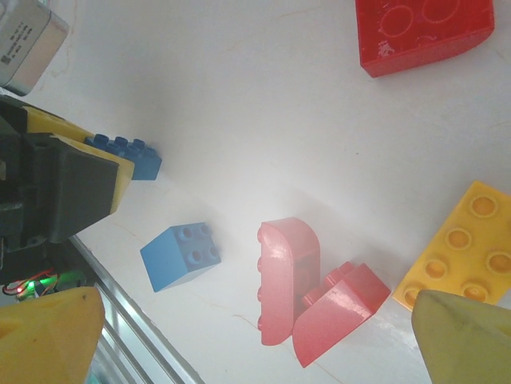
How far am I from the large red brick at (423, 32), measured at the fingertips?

12.2 cm

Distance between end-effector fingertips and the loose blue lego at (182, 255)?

11.1 cm

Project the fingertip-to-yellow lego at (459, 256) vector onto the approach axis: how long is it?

3.5 cm

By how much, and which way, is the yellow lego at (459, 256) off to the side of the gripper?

8.4 cm to the right

